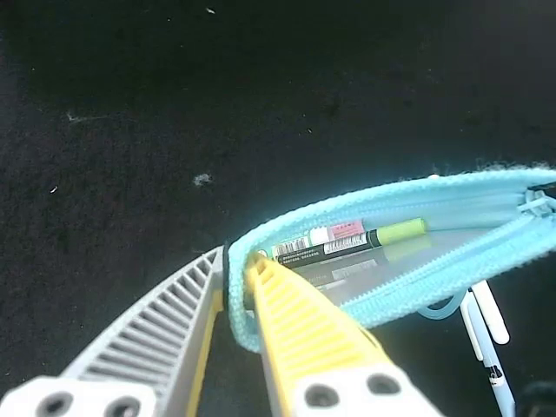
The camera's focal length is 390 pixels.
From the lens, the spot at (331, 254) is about 18 centimetres away.
